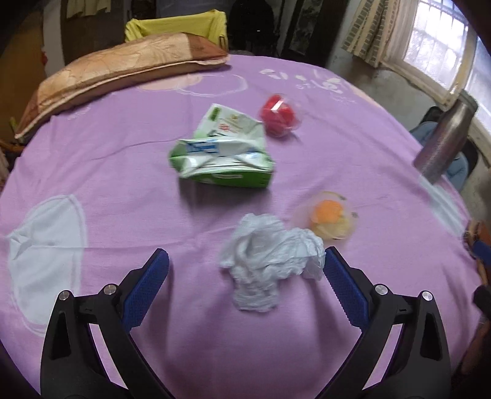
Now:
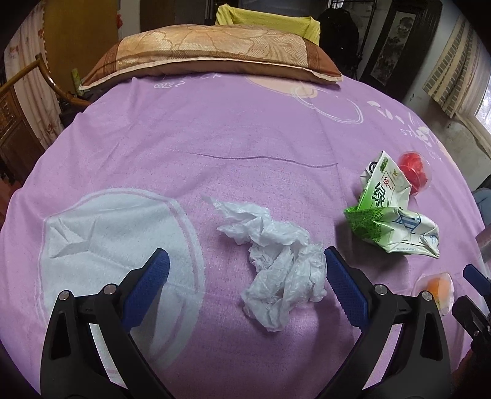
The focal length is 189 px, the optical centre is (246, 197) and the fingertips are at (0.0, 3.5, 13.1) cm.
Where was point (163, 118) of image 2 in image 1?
[71, 142]
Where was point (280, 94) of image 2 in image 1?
[162, 92]
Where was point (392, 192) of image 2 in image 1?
[239, 134]
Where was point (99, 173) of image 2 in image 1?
[34, 195]
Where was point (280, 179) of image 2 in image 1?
[136, 158]
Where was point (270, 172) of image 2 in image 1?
[130, 155]
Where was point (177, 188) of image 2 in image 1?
[74, 186]
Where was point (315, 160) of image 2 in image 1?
[172, 134]
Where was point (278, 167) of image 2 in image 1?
[136, 150]
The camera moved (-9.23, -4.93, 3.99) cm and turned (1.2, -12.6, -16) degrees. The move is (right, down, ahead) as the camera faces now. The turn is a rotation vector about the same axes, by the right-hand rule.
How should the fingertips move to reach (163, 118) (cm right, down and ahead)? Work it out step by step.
In image 1: (71, 142)
Lens distortion: too large to triangulate
Depth by eye ≈ 20.8 cm
Right of the camera ≈ -10.5 cm
Down from the camera ≈ -10.0 cm
Offset = (right, down, depth) - fingertips = (-10.5, -10.0, 20.8) - (0.0, 3.5, 13.1) = (-10.5, -13.5, 7.7) cm
Between the fingers? no
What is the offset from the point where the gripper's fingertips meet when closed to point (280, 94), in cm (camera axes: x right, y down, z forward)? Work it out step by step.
In image 1: (162, 92)
Lens distortion: too large to triangulate
Depth by eye ≈ 28.2 cm
Right of the camera ≈ 5.8 cm
Down from the camera ≈ -17.2 cm
Offset = (right, down, depth) - fingertips = (5.8, -17.2, 28.2) - (0.0, 3.5, 13.1) = (5.8, -20.7, 15.1) cm
Between the fingers? no
